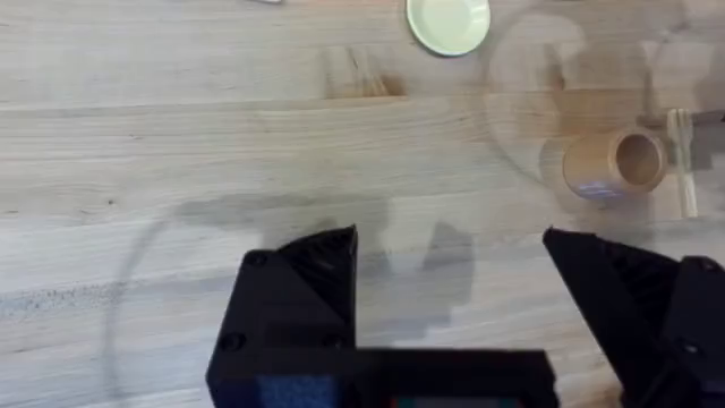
Q1. need width of the brown container
A1. Looks like 5.5 cm.

Q2. I want to know how far the brown container at (x=615, y=162) is from the pale yellow plate at (x=449, y=23).
A2. It's about 19.0 cm.

